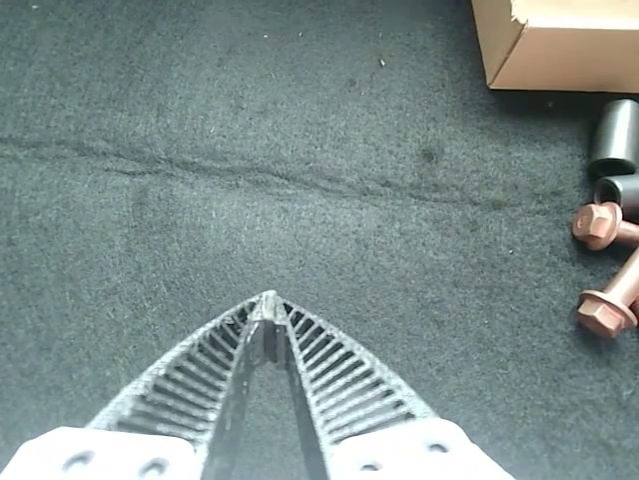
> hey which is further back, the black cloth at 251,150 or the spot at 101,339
the black cloth at 251,150
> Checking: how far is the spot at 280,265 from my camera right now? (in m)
0.17m
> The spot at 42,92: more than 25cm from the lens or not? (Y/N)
N
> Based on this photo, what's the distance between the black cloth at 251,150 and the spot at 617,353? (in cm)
16cm
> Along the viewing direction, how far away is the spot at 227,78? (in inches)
8in
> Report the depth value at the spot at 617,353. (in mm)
171mm
